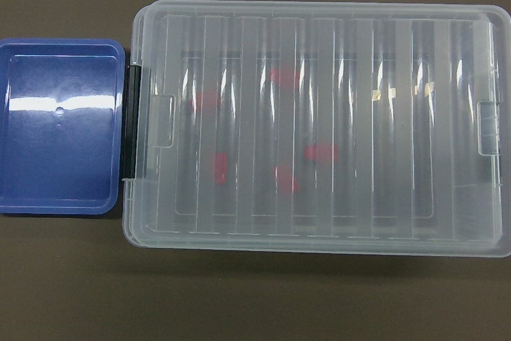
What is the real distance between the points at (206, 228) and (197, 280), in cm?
20.5
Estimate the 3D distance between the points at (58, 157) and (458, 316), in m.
0.814
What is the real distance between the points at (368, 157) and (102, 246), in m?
0.529
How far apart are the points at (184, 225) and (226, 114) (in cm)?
20.7
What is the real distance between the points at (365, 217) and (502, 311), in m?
0.387
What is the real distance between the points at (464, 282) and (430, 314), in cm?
8.8
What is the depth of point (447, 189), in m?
0.666
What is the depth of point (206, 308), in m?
0.816
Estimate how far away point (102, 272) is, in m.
0.827
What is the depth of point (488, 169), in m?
0.672
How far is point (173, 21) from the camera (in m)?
0.703
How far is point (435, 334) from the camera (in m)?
0.813
